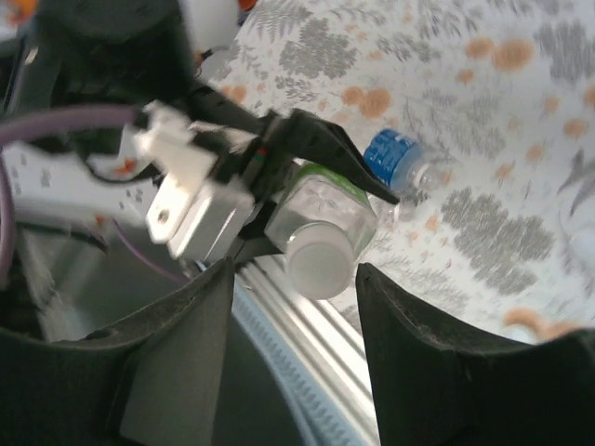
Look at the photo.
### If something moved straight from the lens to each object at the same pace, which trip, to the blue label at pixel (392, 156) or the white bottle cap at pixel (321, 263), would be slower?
The blue label.

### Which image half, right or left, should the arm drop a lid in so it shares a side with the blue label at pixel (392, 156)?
Right.

